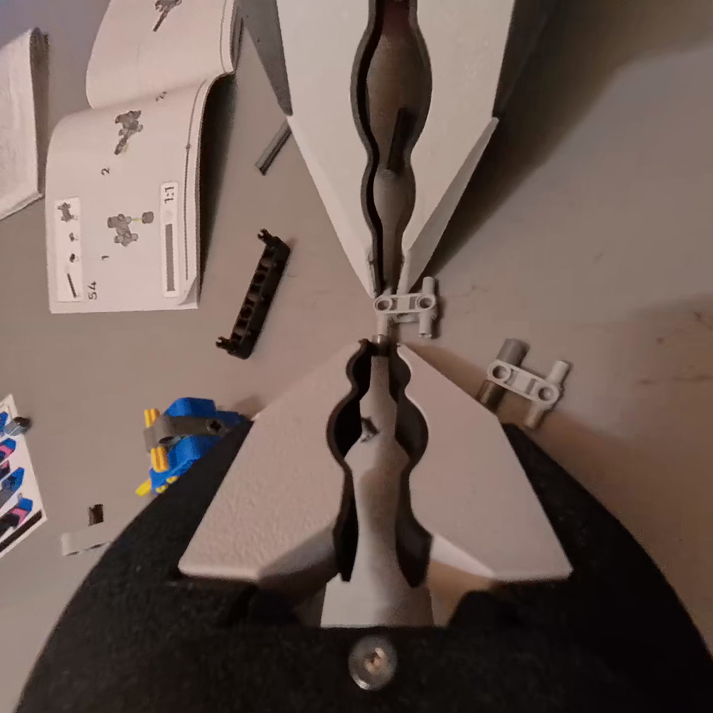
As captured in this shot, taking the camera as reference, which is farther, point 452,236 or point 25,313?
point 25,313

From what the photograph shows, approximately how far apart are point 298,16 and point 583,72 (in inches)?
4.33

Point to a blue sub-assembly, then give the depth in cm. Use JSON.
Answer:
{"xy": [185, 443], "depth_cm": 13.9}

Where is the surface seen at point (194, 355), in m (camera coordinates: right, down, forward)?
(-0.076, 0.001, 0.192)

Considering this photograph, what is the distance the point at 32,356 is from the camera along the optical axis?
23.4 centimetres

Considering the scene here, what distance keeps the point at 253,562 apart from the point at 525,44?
139 mm

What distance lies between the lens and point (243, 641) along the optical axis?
0.049m

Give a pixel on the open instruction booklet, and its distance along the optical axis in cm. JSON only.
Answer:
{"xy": [124, 212], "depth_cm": 21.6}

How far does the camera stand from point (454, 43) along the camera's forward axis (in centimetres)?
11.2

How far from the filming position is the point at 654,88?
143 millimetres

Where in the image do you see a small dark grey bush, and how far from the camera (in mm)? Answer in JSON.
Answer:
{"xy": [380, 339], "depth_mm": 153}

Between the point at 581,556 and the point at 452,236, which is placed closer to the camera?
the point at 581,556

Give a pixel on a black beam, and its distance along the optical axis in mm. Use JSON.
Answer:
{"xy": [257, 294], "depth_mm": 176}

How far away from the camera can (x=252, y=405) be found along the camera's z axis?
0.568 ft

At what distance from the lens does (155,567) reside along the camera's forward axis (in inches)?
2.51

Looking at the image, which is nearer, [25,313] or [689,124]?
[689,124]

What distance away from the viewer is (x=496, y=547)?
0.211 ft

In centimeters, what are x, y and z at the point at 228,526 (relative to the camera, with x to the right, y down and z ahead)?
(-2.3, 3.1, 7.0)

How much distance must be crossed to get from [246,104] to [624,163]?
180 mm

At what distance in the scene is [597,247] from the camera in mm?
137

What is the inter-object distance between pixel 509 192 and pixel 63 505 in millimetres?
248
